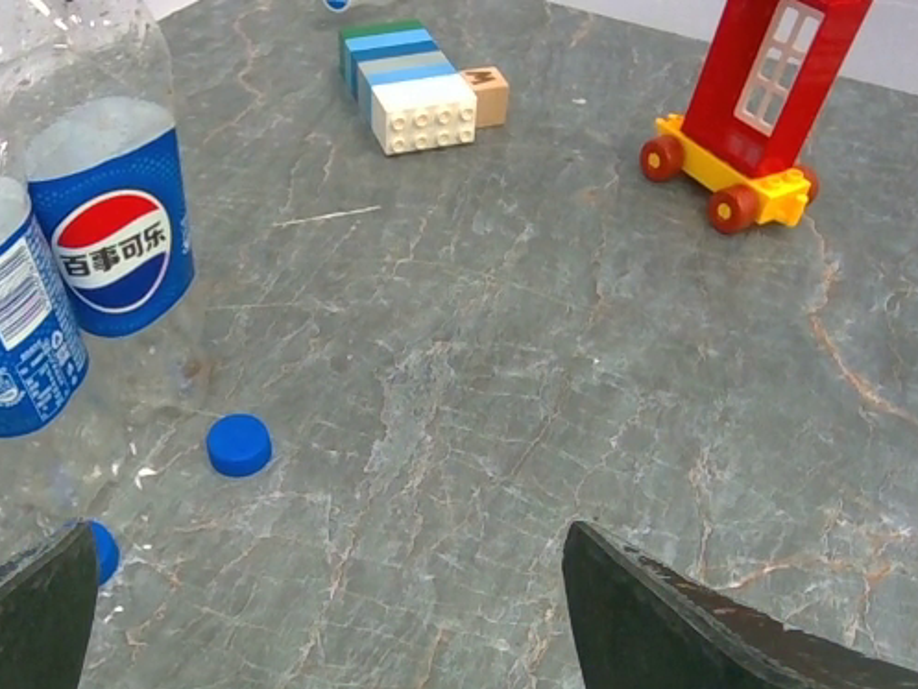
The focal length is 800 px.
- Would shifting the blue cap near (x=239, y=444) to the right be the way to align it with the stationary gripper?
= yes
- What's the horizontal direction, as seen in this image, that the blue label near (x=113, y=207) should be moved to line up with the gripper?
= right
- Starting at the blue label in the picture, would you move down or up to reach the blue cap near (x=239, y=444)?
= down
